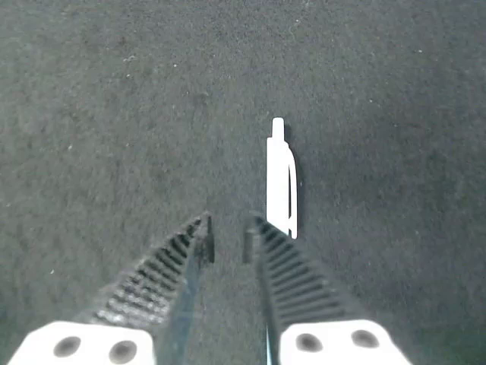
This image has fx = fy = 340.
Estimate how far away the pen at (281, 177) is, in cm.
17.6
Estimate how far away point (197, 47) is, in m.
0.19
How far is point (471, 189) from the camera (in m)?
0.17
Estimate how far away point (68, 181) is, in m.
0.19
